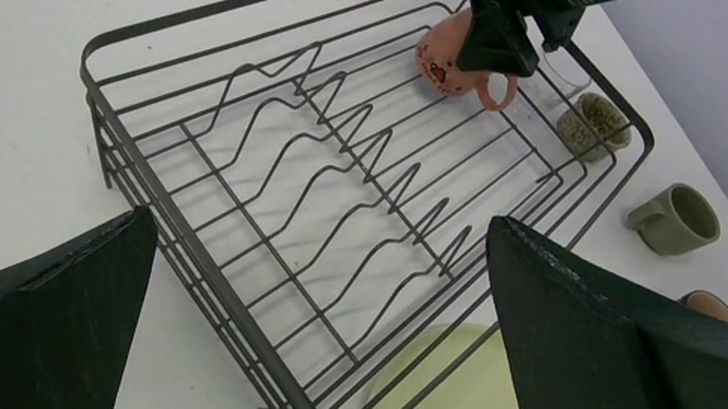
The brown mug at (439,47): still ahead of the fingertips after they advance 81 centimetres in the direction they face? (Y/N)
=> N
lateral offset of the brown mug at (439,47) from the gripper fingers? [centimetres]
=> 8.9 centimetres right
